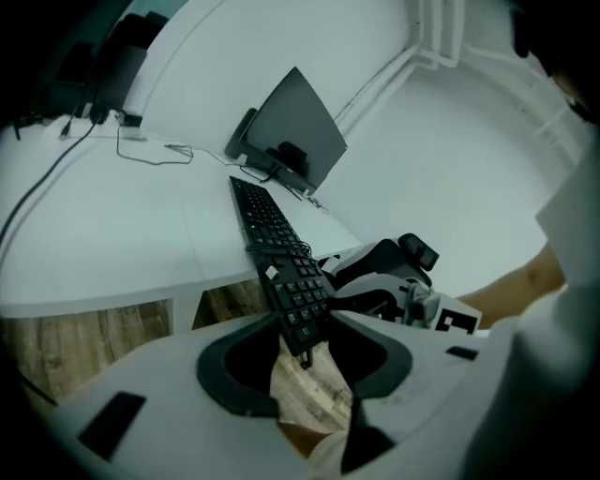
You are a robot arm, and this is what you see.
### Which is nearer to us in this shot, the keyboard at column 281, row 262 or the monitor at column 291, row 123?
the keyboard

### nearer the camera? the spot at column 291, row 221 or the spot at column 266, row 183
the spot at column 291, row 221

### please estimate depth for the spot at column 269, row 178
67.3 cm

### Give me the range from the camera to the spot at column 398, row 307.
15.6 cm

### How far from the spot at column 269, row 178 is the keyboard at column 281, row 262?
59.3 cm

